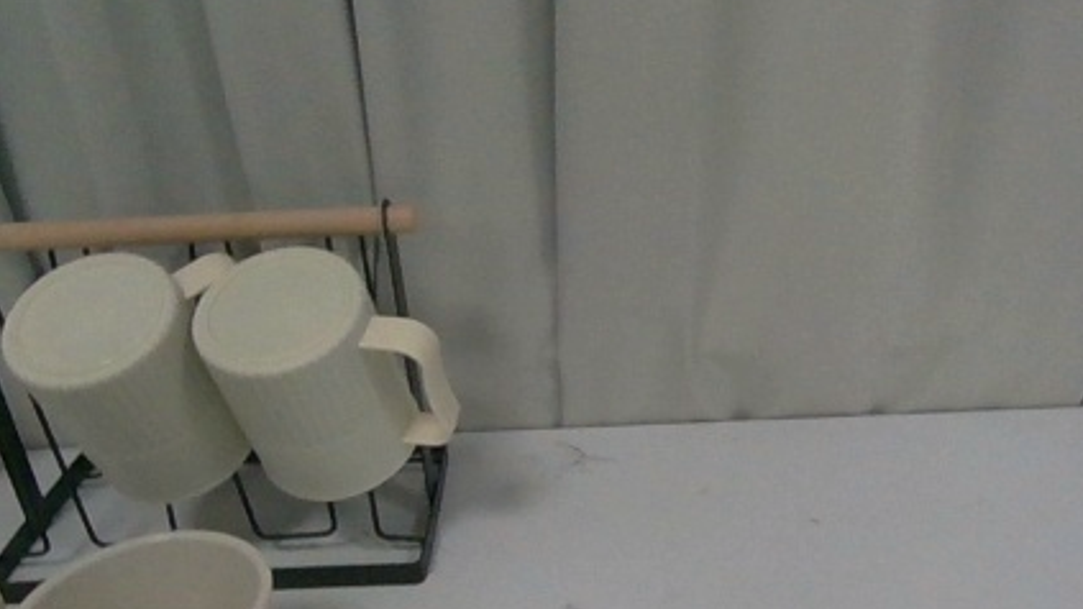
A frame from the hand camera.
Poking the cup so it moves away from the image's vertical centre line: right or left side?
Right.
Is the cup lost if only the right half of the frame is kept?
Yes.
